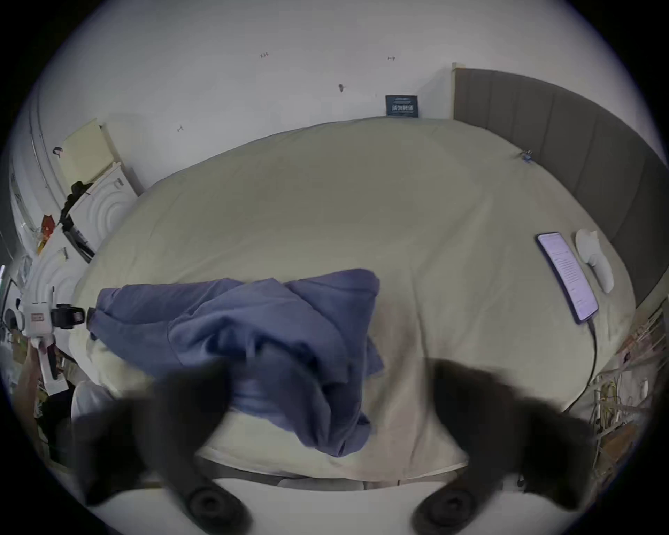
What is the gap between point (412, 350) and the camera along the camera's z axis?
173mm

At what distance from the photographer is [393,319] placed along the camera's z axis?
0.194m

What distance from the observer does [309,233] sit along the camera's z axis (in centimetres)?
28.5

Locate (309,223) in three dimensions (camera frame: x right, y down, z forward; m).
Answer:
(-0.038, -0.068, 0.298)

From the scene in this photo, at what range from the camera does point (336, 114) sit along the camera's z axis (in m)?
0.826

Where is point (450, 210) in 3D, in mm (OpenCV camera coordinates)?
(182, -91, 270)

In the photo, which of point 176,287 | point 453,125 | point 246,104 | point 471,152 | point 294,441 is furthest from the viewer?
point 246,104

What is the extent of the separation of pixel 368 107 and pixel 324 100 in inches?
8.96

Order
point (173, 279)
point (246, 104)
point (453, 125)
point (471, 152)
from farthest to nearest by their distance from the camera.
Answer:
point (246, 104)
point (453, 125)
point (471, 152)
point (173, 279)

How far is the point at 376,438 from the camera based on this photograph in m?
0.130

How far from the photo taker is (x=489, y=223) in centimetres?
24.2

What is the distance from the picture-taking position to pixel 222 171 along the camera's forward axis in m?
0.579

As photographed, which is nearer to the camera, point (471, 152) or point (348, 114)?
point (471, 152)

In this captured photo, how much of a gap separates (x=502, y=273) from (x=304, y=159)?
19.66 inches

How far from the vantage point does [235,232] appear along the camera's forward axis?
318 millimetres

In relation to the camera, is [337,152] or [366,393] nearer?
[366,393]

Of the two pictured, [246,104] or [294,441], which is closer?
[294,441]

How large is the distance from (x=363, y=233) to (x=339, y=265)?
0.061 meters

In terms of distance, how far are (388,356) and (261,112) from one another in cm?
117.7

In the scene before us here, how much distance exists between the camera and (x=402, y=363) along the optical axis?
167mm

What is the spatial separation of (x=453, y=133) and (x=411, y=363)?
0.720 metres

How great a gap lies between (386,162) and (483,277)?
321 millimetres

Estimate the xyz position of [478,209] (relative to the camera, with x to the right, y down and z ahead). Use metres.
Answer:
(0.236, -0.096, 0.262)
